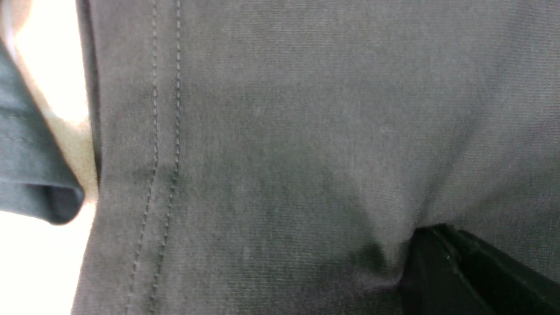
Query: distance camera the double hem stitching near (166,131)
Result: 4 inches
Query: I need the actual distance from the double hem stitching near (166,131) to the surface at (74,261), not the on-screen one.
Result: 2 inches
Query: Estimate the camera's range to the surface at (96,115).
Result: 4 inches
Query: what's the real distance the surface at (425,92) to the surface at (96,115)
Result: 4 inches
Query: Would you say the surface at (51,168) sits under 6 inches away from the camera?
Result: Yes
Query: What is the depth value of the surface at (90,220)?
Result: 5 inches
